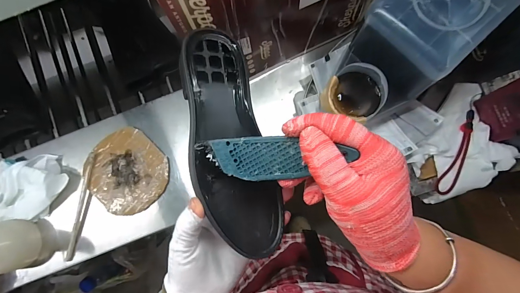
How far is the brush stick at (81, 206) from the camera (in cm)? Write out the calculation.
Opposite edges: (94, 152), (70, 261)
Real size: about 20.6 cm
Size in the image = sqrt((94 - 70)^2 + (261 - 152)^2) = 112 px
Focal length: about 280 px
Distance from the camera = focal length * real size / size in the image = 280 * 20.6 / 112 = 51.5 cm
